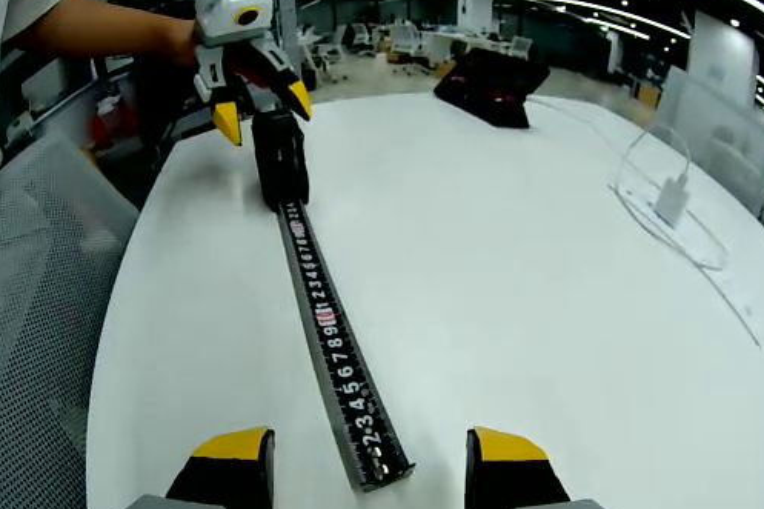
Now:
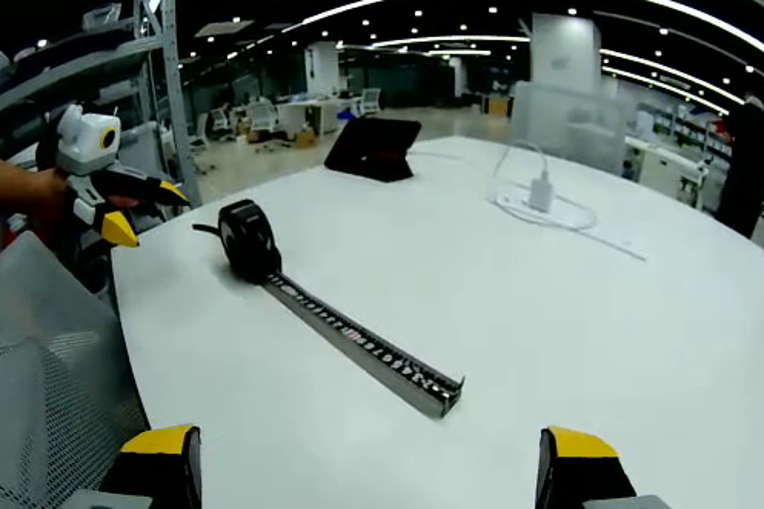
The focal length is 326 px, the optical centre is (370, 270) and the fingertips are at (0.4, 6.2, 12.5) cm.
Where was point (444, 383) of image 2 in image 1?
[392, 450]
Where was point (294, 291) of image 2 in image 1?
[302, 231]
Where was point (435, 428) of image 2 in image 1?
[351, 499]
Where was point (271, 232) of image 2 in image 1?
[301, 151]
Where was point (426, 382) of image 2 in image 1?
[371, 434]
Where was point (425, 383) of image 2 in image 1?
[367, 436]
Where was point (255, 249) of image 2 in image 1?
[281, 168]
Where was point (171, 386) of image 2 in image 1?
[135, 311]
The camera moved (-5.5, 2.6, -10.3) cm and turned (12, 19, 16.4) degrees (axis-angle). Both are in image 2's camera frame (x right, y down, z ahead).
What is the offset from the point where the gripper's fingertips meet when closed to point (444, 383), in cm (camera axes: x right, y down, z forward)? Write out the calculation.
In image 1: (392, 450)
Lens distortion: large, but it mostly cancels out here
Corrected for the turn = (392, 450) rotated by (-12, -19, -16.4) degrees = (348, 553)
Disparity in y = 553 - 383 = 170 px
Pixels from centre = 553 - 270 = 283 px
Depth = (focal length · move down - pixels from centre · move ahead) / disparity = (326 · 2.6 - 283 · (-10.3)) / 170 = (847.6 - (-2914.9)) / 170 = 3762.5 / 170 = 22.1 cm
Right of the camera ≈ 5.4 cm
Down from the camera ≈ 8.2 cm
Offset = (right, down, depth) - fingertips = (5.4, 8.2, 22.1) - (0.4, 6.2, 12.5) = (5.0, 2.0, 9.6) cm
Between the fingers? no
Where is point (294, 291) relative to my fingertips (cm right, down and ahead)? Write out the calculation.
In image 1: (302, 231)
Lens distortion: small
Corrected for the turn = (302, 231) rotated by (-12, -19, -16.4) degrees = (177, 340)
Disparity in x = 177 - 294 = -117 px
Pixels from centre = 177 - 370 = -193 px
Depth = (focal length · move right - pixels from centre · move ahead) / disparity = (326 · (-5.5) - (-193) · (-10.3)) / (-117) = (-1793 - 1987.9) / (-117) = -3780.9 / (-117) = 32.3 cm
Right of the camera ≈ -7.7 cm
Down from the camera ≈ 2.1 cm
Offset = (right, down, depth) - fingertips = (-7.7, 2.1, 32.3) - (0.4, 6.2, 12.5) = (-8.1, -4.1, 19.8) cm
Between the fingers? no
